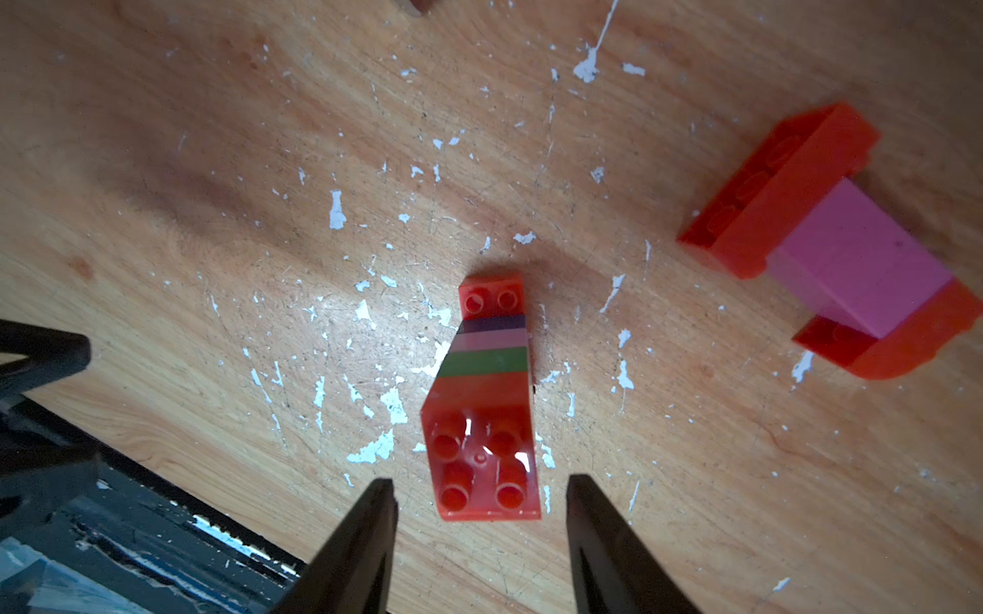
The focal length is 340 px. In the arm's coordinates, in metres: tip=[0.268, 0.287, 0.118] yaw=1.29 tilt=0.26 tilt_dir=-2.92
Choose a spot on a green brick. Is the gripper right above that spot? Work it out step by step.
Green brick: pixel (489, 361)
Going straight down, the gripper lands at: (488, 463)
Gap right in the picture: about -0.003 m
Gap up in the picture: about 0.019 m
Picture right, in the arm's axes = (cos(yaw), sin(yaw)) = (cos(1.29), sin(1.29)) = (0.277, 0.961)
Picture up, in the arm's axes = (-sin(yaw), cos(yaw)) = (-0.961, 0.277)
Move = gap right * picture right + gap up * picture up = -0.003 * (0.277, 0.961) + 0.019 * (-0.961, 0.277) = (-0.019, 0.002) m
Goal = tip + move = (0.268, 0.287) + (-0.019, 0.002) = (0.249, 0.289) m
Length of the move = sqrt((-0.019)^2 + 0.002^2) = 0.019 m
Lined up (within 0.02 m)? 0.019 < 0.02, so yes
